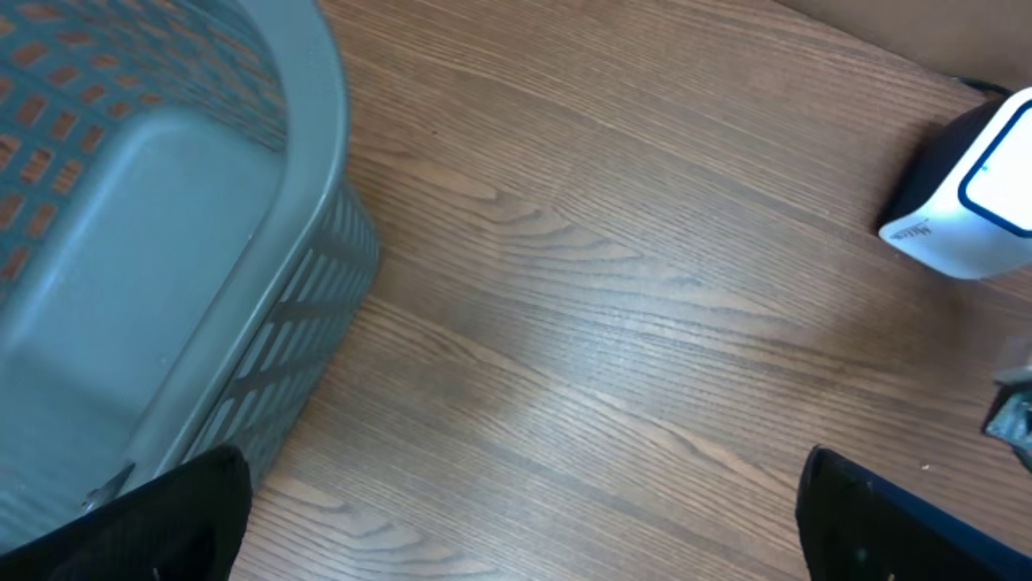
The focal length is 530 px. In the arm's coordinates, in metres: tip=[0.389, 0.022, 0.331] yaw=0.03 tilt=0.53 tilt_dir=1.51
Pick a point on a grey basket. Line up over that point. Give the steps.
Grey basket: at (187, 241)
Going straight down, the gripper lands at: (498, 364)
Error right in the image ≈ -0.259 m
Error up in the image ≈ 0.100 m
Image right, in the arm's axes = (cos(yaw), sin(yaw)) = (cos(0.03), sin(0.03)) = (1.000, 0.030)
Image up, in the arm's axes = (-sin(yaw), cos(yaw)) = (-0.030, 1.000)
Move = error right × image right + error up × image up = -0.259 × (1.000, 0.030) + 0.100 × (-0.030, 1.000) = (-0.262, 0.092) m
Goal = tip + move = (0.389, 0.022) + (-0.262, 0.092) = (0.127, 0.114) m
Length of the move = √((-0.262)² + 0.092²) = 0.278 m
Lined up already (within 0.02 m)? 0.278 ≥ 0.02, so no
